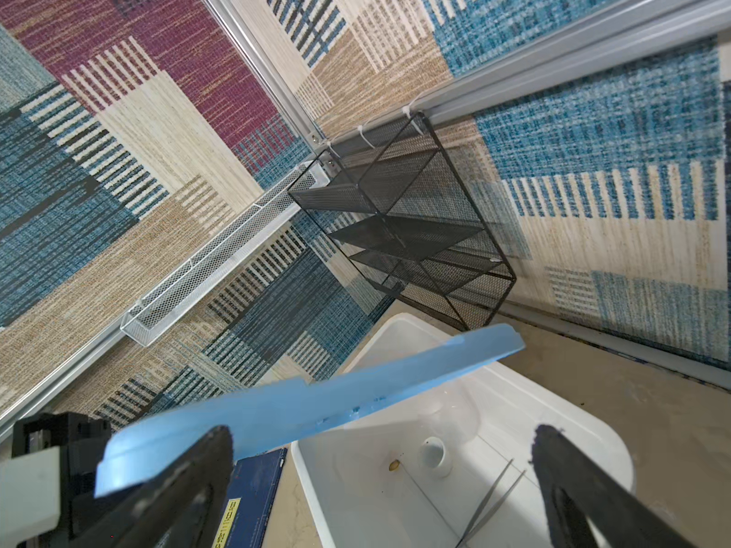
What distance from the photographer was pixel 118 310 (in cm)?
61.8

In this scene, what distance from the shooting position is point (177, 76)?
59.8 cm

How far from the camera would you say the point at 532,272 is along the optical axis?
1.627 ft

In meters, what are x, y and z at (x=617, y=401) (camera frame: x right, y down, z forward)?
(0.319, 0.150, 0.372)

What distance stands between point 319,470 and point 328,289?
1.496 feet

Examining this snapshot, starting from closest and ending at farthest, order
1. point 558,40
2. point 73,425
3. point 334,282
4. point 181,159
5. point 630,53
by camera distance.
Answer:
1. point 630,53
2. point 558,40
3. point 73,425
4. point 181,159
5. point 334,282

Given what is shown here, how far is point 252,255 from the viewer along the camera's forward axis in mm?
712

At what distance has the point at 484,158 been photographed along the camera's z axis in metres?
0.410

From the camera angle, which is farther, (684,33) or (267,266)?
(267,266)

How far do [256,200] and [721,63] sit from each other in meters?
0.671

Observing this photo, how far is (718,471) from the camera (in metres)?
0.285

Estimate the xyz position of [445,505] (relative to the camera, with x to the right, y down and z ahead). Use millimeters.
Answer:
(109, 293, 414)

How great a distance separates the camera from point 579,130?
0.295 meters

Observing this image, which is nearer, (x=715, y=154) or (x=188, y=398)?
(x=715, y=154)

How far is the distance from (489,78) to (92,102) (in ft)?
2.130

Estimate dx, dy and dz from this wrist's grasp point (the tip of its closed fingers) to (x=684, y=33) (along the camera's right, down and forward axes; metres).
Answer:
(0.183, -0.182, 0.074)

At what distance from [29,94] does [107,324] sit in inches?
14.58

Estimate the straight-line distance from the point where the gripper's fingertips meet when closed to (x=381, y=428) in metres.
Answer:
0.412

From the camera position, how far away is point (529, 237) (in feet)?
1.468

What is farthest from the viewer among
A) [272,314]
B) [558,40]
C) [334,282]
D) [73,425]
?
[334,282]

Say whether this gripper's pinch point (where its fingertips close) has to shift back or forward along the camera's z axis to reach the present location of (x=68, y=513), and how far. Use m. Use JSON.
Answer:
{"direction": "forward", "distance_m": 0.102}

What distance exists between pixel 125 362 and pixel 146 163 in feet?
1.197

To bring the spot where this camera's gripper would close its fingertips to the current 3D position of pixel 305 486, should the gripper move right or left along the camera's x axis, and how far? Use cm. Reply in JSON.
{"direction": "left", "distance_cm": 7.3}

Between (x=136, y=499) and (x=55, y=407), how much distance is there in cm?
76.4

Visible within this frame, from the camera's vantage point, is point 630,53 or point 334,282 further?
point 334,282

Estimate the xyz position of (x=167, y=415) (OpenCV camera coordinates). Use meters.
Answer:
(-0.085, 0.057, 0.139)

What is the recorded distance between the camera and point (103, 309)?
60.7 centimetres
